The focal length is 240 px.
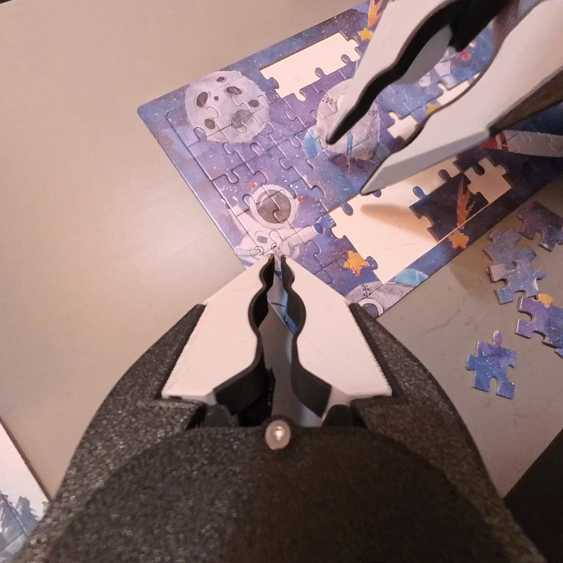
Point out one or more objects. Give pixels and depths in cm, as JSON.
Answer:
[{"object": "puzzle board", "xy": [170, 122], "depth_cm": 16.8}]

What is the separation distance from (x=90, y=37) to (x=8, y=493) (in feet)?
0.96

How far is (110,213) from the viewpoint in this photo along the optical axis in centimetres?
15.2

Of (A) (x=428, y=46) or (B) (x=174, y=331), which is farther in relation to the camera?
(A) (x=428, y=46)

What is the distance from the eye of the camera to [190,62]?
179 mm

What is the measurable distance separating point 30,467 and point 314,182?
0.23 meters

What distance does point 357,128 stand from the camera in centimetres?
18.0

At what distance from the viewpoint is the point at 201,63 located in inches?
7.07

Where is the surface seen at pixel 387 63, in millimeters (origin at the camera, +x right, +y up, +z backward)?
(54, 110, -119)

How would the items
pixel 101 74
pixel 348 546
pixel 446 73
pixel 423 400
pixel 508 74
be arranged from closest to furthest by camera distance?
1. pixel 348 546
2. pixel 423 400
3. pixel 508 74
4. pixel 101 74
5. pixel 446 73

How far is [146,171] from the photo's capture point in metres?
0.16

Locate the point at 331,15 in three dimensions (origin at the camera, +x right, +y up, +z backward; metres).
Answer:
(0.043, 0.225, -0.200)

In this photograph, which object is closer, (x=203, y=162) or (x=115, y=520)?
(x=115, y=520)

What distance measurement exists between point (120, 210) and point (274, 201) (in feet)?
0.33

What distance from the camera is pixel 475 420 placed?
0.15m

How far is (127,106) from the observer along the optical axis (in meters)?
0.17

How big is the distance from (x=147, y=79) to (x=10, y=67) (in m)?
0.09

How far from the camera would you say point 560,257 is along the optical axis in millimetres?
174
